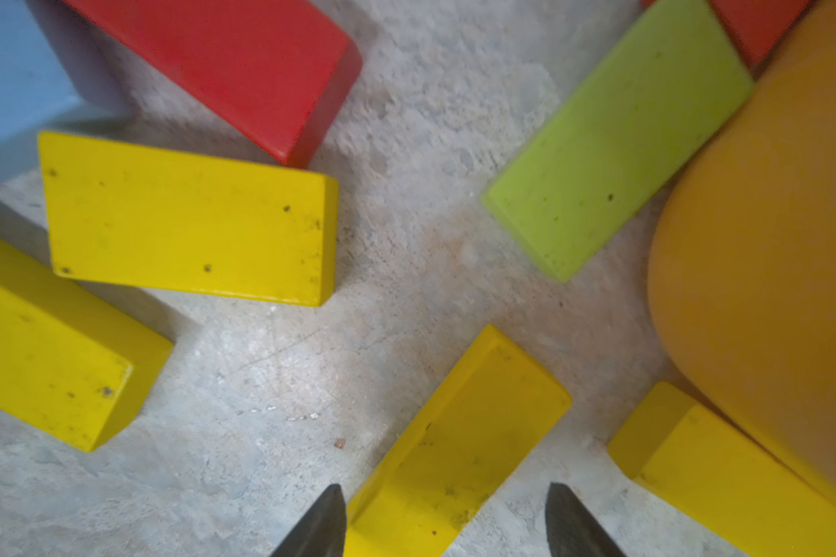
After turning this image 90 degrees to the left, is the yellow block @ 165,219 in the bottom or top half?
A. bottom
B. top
A
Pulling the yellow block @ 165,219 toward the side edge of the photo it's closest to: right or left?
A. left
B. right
A
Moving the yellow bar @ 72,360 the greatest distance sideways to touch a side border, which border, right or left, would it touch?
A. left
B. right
B
